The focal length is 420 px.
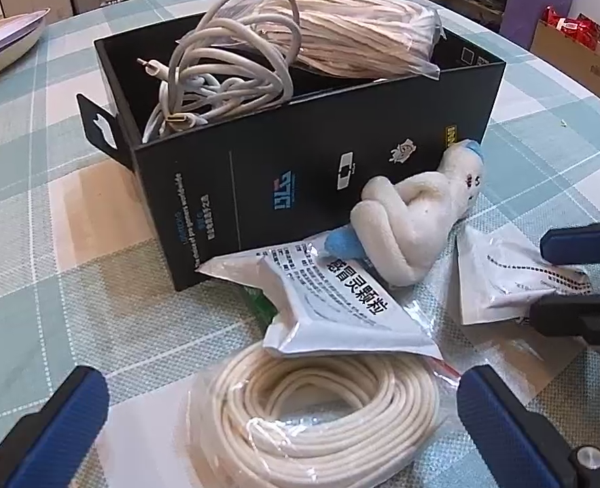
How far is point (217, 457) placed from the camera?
112 millimetres

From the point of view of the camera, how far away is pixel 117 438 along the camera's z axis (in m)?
0.127

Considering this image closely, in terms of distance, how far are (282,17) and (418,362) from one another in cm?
14.8

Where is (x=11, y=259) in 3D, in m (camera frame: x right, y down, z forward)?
(-0.147, 0.008, 0.177)

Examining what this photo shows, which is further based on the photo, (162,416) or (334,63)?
(334,63)

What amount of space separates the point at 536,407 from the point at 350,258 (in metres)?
0.100

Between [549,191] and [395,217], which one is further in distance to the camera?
[549,191]

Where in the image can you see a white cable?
(213, 82)

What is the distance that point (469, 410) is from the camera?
0.337ft

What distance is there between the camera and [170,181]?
130mm

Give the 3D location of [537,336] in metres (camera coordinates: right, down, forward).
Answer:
(0.106, 0.041, 0.161)

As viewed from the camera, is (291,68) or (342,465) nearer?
(342,465)

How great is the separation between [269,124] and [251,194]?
0.095ft

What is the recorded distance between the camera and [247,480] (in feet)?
0.347

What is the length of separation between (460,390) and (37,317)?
170 millimetres

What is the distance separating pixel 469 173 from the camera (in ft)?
0.602

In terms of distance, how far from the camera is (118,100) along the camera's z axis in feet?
0.455

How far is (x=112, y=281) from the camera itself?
0.172m
